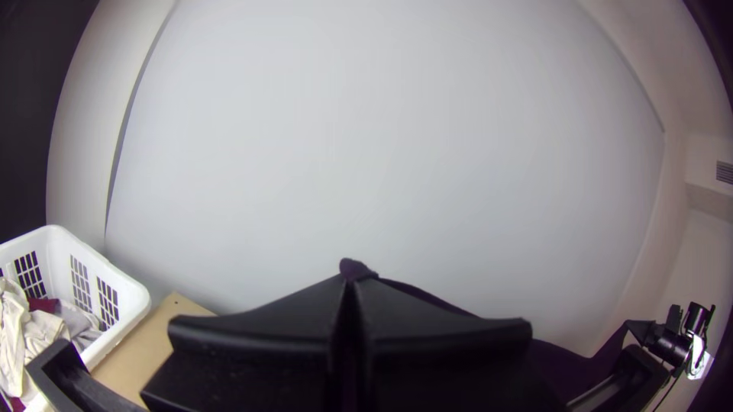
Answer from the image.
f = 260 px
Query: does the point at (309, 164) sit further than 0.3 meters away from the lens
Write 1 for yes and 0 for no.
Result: 1
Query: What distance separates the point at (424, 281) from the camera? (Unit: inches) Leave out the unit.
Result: 21.7
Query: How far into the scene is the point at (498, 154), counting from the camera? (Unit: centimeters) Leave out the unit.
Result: 49.9
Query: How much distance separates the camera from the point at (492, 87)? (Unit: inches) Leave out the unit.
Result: 18.6
